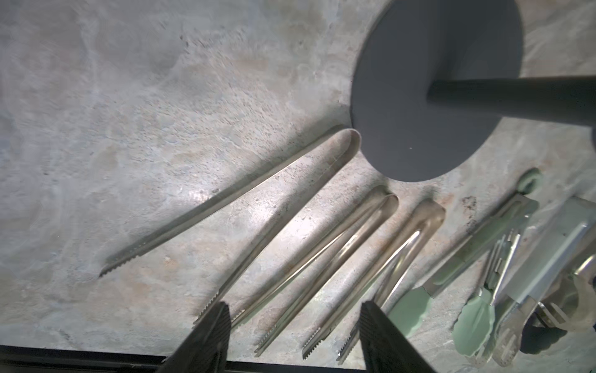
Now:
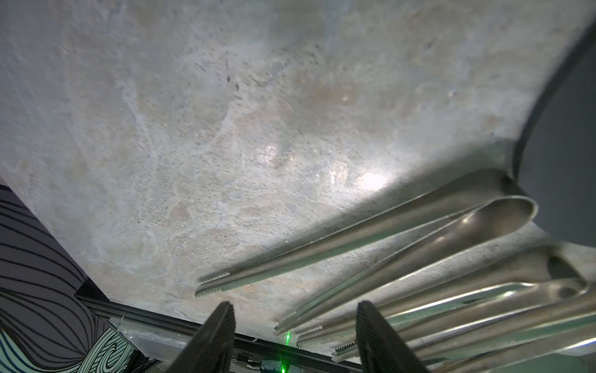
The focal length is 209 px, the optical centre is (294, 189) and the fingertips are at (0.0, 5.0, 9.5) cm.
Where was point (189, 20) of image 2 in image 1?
out of view
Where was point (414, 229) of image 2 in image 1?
[309, 174]
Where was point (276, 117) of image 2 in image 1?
[213, 71]
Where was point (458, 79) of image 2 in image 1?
[316, 65]
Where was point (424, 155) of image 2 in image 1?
[306, 112]
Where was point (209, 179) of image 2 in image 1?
[148, 121]
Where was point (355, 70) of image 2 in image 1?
[264, 49]
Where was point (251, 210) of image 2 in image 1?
[184, 156]
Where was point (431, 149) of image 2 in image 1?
[310, 108]
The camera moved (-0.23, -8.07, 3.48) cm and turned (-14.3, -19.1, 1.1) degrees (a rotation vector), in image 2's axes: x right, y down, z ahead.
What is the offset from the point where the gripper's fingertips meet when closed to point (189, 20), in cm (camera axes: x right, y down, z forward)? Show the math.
In image 1: out of view, so can't triangulate
Depth ≈ 8.3 cm
Right of the camera ≈ -4.2 cm
Down from the camera ≈ -6.3 cm
From the fingertips = (right, down, depth) - fingertips = (-4.2, -6.3, 8.3) - (0.0, 5.0, 9.5) = (-4.2, -11.3, -1.2) cm
Between the fingers? no
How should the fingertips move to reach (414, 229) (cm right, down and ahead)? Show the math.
In image 1: (309, 174)
Lens distortion: small
Without the rotation = (309, 174) rotated by (14.3, 19.1, -1.1) degrees = (386, 114)
Parallax in y = 114 - 229 = -115 px
Pixels from centre = 114 - 189 = -75 px
Depth = (focal length · move down - pixels from centre · move ahead) / parallax = (209 · (-8.07) - (-75) · 3.48) / (-115) = (-1686.63 - (-261)) / (-115) = -1425.63 / (-115) = 12.4 cm
Right of the camera ≈ 7.2 cm
Down from the camera ≈ 2.2 cm
From the fingertips = (right, down, depth) - fingertips = (7.2, 2.2, 12.4) - (0.0, 5.0, 9.5) = (7.2, -2.8, 2.9) cm
Between the fingers? no
